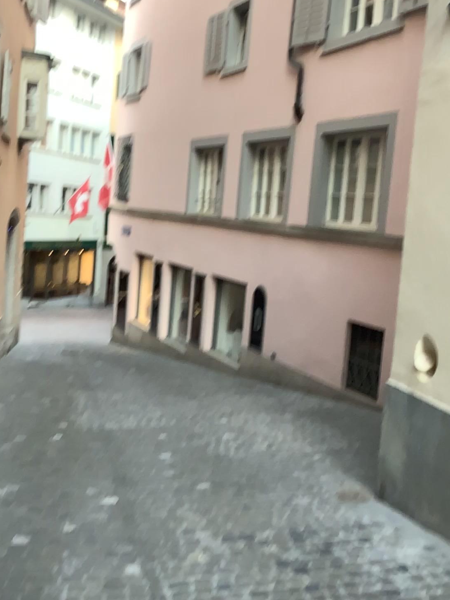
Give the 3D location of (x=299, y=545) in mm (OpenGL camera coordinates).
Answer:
(450, -1481, -4022)

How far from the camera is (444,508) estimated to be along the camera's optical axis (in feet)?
13.7

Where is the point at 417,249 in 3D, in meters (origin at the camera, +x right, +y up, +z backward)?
(1.36, 0.36, -4.62)

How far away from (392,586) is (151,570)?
1300mm

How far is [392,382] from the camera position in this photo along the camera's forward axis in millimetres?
4828

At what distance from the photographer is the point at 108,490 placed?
488 cm

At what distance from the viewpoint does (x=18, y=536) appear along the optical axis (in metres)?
4.04

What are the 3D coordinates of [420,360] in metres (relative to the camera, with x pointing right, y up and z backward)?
(1.33, -0.41, -4.50)

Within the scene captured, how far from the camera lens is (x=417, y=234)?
461 centimetres

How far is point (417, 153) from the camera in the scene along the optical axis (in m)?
4.54

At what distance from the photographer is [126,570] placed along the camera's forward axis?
3.67 meters

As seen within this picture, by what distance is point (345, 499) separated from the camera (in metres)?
4.79

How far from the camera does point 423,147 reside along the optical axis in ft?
14.8

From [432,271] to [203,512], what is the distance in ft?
7.38
